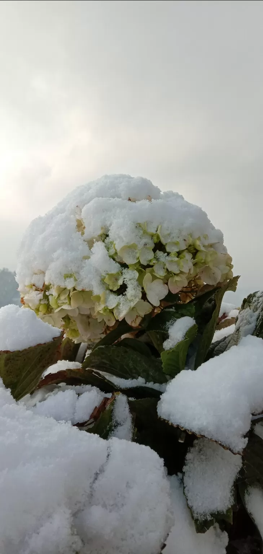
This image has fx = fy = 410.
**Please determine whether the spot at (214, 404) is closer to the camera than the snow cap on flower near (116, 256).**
Yes.

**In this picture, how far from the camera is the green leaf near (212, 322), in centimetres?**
About 34.5 cm.

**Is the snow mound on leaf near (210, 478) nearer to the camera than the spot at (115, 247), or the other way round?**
The snow mound on leaf near (210, 478).

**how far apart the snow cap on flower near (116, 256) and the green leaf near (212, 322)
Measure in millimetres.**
About 100 mm.

